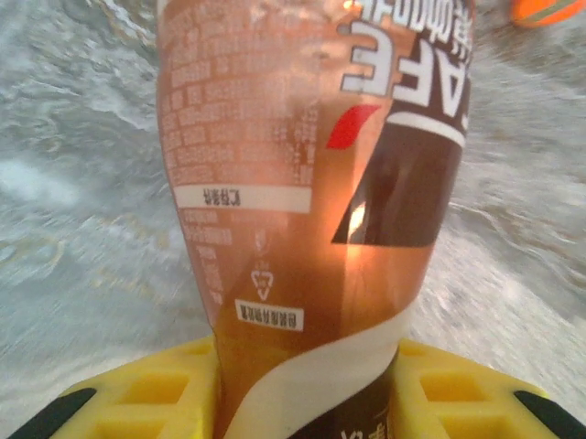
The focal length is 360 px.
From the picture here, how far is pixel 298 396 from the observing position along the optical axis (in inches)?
2.43

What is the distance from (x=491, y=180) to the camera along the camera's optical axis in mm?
167

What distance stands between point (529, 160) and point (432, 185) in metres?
0.15

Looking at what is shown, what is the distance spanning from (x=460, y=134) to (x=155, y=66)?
0.12 m

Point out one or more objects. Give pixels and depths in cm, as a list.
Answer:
- brown-labelled plastic bottle (311, 183): 5.3 cm

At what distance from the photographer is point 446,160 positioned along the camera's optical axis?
60 mm

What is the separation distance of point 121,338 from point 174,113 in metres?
0.10

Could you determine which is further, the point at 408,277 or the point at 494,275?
the point at 494,275

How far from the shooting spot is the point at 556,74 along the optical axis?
0.18 metres

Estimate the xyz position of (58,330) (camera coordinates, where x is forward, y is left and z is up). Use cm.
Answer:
(12.2, 8.2, -3.8)

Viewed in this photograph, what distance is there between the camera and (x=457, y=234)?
0.16m

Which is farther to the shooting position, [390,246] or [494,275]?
[494,275]

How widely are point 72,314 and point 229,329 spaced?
3.50 inches

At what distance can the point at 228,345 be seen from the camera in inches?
2.62

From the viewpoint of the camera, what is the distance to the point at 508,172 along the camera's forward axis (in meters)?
0.17

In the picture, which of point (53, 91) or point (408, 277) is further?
point (53, 91)

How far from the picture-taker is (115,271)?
0.420 feet

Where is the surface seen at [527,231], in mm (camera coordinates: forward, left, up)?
(168, -109, -6)
